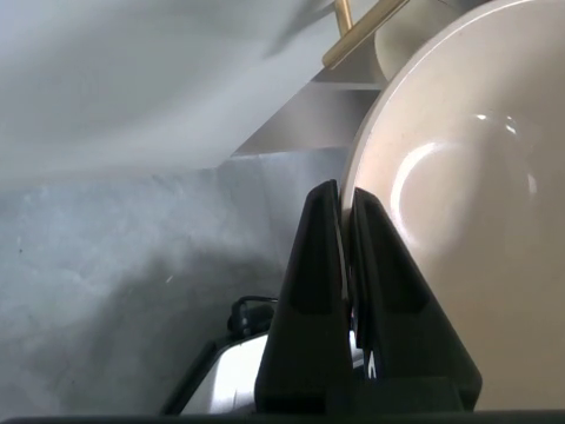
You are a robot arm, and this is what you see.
The distance from the camera to point (453, 193) is 17.8 cm.
Point (243, 117) appears at a camera distance of 44.4 cm.
Point (559, 75) sits 14.7 cm from the camera.
From where the picture was taken, point (170, 181) is about 73.7 cm away.
The distance of point (522, 70) from point (213, 219) is about 66.5 cm.
